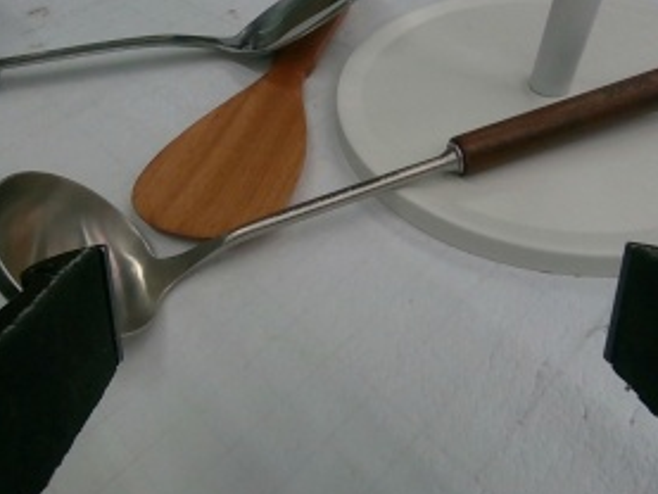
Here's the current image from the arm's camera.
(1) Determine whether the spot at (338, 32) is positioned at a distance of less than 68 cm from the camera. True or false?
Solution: true
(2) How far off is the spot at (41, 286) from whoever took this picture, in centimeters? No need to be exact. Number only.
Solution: 7
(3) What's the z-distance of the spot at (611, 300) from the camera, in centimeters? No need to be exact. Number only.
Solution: 19
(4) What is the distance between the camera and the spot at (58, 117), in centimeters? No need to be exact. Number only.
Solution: 29
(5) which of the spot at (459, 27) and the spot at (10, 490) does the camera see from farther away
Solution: spot at (459, 27)
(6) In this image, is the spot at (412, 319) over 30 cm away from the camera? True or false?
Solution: false
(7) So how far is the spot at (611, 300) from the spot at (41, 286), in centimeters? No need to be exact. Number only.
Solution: 19
